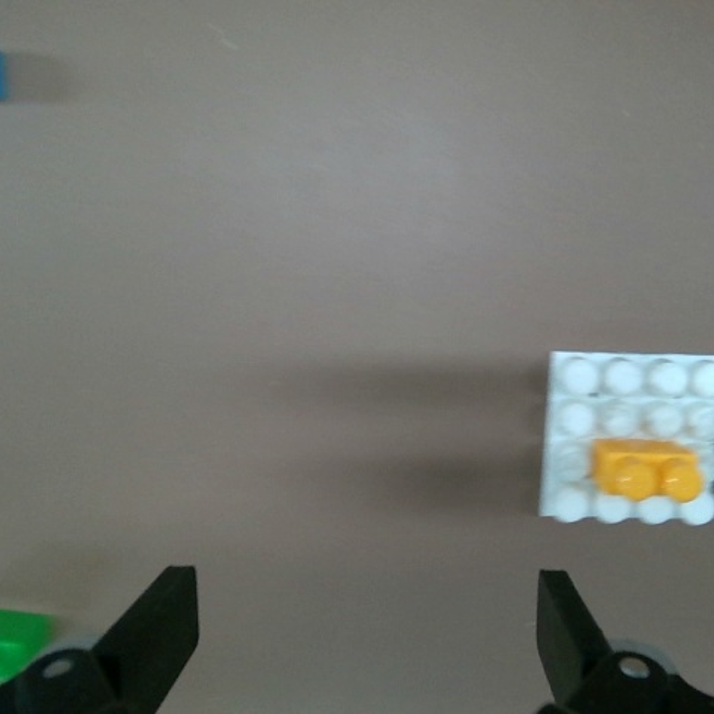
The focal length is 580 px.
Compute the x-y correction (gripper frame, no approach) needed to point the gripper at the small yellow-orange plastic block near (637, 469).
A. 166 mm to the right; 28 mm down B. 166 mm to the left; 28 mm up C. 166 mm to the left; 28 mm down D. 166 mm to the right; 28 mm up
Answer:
A.
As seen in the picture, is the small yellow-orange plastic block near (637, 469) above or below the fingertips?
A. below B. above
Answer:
B.
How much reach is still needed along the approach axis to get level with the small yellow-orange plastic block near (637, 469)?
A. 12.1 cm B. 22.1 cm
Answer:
B.
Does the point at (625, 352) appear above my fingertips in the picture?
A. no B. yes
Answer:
B.
